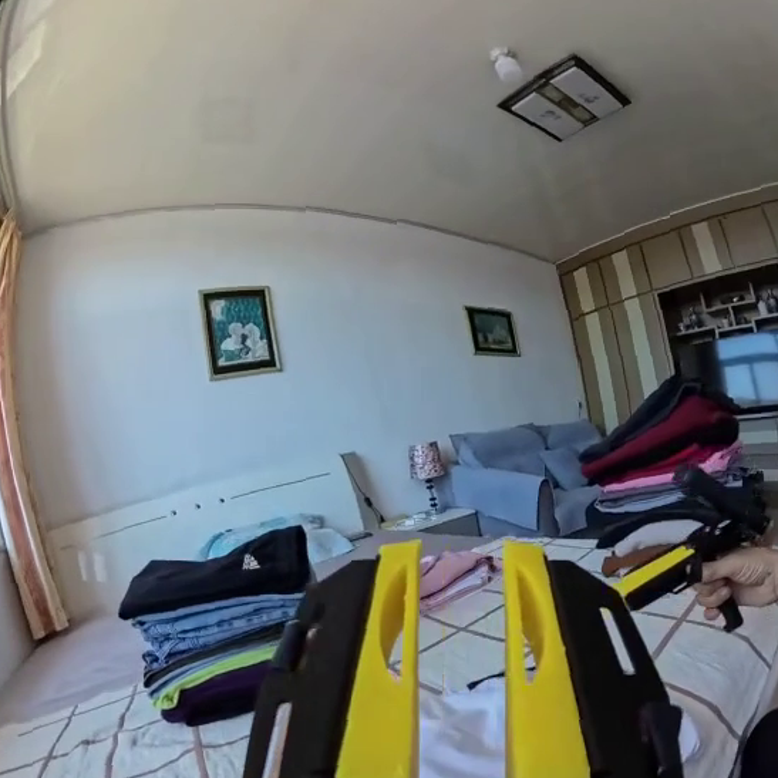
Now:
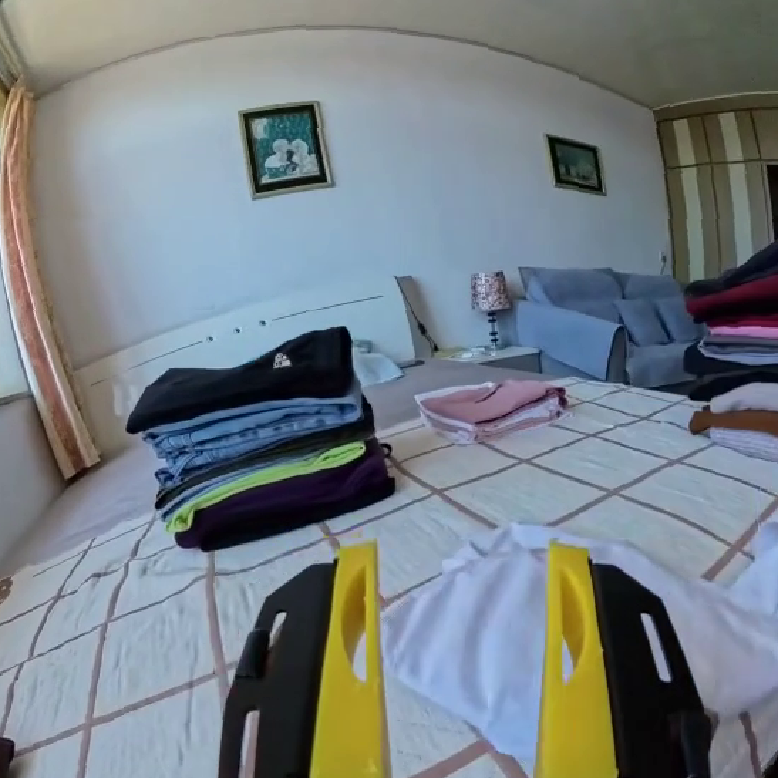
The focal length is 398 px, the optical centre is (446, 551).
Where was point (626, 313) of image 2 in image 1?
[551, 462]
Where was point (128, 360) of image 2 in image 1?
[96, 528]
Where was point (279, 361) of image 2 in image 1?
[248, 563]
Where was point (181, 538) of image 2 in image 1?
[167, 714]
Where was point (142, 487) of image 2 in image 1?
[118, 660]
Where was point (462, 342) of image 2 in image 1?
[405, 509]
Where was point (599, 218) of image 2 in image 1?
[516, 378]
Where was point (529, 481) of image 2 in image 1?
[467, 647]
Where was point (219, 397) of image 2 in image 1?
[200, 593]
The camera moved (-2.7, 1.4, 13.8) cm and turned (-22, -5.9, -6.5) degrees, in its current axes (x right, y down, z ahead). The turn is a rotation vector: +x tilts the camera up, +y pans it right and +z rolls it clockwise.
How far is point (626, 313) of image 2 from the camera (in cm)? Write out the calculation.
Match in image 1: (551, 462)
Lens distortion: too large to triangulate
Depth ≈ 264.9 cm
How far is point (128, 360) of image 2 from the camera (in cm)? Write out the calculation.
Match in image 1: (96, 528)
Lens distortion: too large to triangulate
Depth ≈ 172.5 cm
